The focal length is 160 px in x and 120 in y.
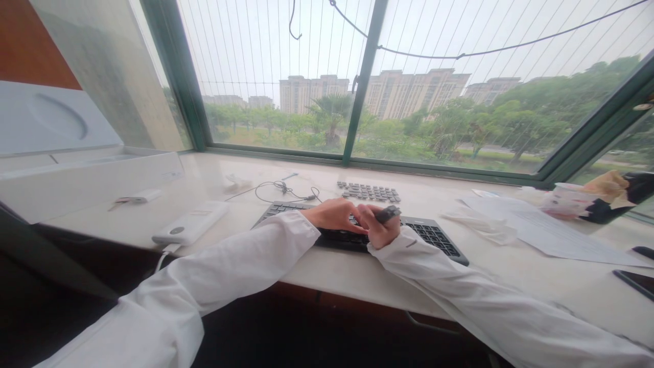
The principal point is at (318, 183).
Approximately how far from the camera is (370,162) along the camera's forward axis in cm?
86.8

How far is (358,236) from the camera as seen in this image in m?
0.325

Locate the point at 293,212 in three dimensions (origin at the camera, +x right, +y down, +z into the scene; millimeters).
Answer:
(-49, 76, 310)

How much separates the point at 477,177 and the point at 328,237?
3.108 feet

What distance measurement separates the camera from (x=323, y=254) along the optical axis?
0.291m

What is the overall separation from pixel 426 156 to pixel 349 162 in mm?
5839

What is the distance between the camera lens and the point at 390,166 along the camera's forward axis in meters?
0.876

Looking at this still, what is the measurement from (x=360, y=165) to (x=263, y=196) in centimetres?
57.1

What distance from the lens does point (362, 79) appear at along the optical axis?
638 mm

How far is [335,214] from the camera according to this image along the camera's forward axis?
30.8cm

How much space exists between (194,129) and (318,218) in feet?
3.726

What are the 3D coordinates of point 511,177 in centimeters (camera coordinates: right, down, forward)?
(95.7, -3.5, 78.3)

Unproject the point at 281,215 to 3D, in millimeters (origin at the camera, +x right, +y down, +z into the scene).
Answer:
(-69, 79, 294)

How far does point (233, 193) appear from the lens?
1.628 ft

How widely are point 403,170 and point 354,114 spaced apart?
1.520 feet

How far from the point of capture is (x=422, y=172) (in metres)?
0.840

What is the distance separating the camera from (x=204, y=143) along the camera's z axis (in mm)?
1038
